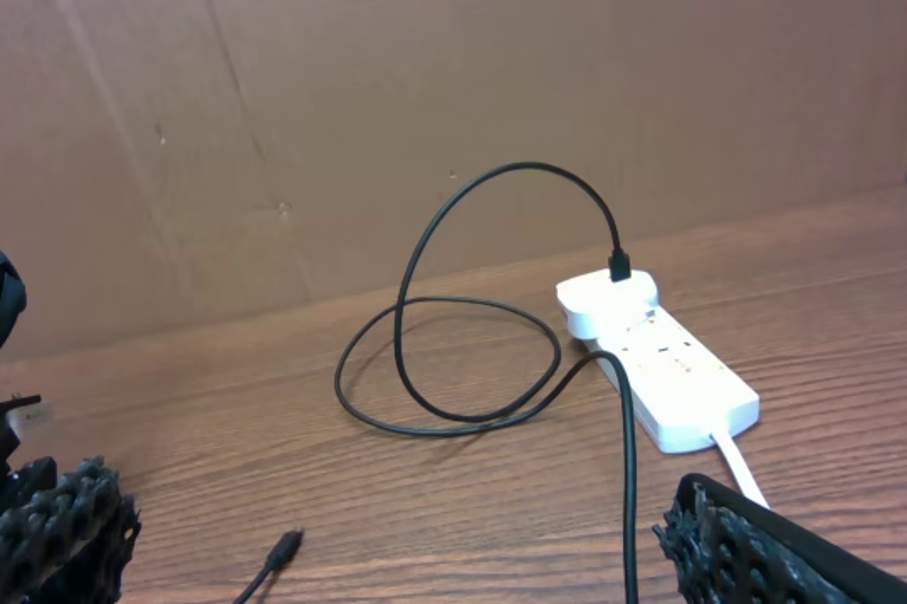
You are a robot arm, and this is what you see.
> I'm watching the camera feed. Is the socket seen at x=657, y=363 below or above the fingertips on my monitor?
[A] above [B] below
A
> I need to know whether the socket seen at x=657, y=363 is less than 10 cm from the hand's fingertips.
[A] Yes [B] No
B
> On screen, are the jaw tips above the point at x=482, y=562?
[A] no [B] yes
B
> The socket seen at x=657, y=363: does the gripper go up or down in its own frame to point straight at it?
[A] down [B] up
A
